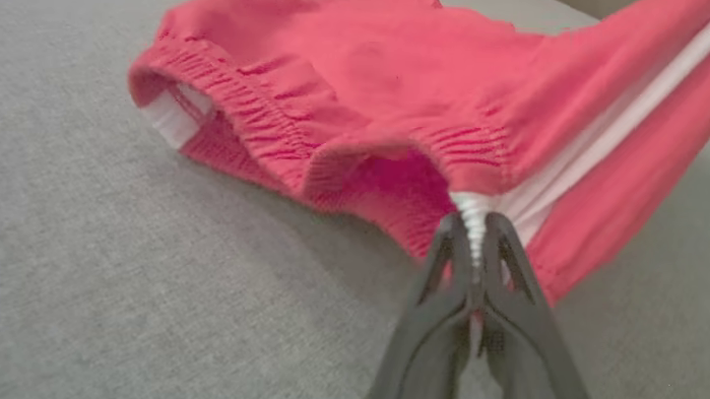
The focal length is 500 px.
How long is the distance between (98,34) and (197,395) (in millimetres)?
221

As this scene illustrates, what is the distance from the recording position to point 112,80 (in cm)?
25.6

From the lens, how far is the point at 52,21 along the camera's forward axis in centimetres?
30.0

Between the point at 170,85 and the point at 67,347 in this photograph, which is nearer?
the point at 67,347

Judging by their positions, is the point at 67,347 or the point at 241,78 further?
the point at 241,78

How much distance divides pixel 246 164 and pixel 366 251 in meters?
0.060

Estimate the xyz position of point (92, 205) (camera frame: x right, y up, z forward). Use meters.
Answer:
(-0.089, -0.002, 0.195)

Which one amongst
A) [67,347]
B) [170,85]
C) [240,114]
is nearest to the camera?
[67,347]

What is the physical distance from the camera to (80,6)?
32.0 cm

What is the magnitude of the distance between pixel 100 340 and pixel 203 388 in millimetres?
33

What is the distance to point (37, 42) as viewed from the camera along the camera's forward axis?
279mm

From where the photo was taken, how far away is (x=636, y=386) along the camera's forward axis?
180mm

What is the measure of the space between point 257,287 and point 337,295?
1.04 inches

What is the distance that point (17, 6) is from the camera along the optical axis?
311 millimetres

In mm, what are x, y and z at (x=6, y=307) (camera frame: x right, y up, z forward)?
(-97, -30, 164)

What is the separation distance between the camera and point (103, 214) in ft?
0.631

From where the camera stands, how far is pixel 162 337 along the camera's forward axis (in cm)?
16.1

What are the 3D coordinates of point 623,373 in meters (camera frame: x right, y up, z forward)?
(0.106, -0.071, 0.182)

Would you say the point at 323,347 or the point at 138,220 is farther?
the point at 138,220

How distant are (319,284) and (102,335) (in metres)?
0.063

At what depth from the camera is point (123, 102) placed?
24.4cm

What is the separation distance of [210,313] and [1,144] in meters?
0.112

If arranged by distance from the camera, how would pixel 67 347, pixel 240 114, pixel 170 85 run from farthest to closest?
pixel 170 85 → pixel 240 114 → pixel 67 347
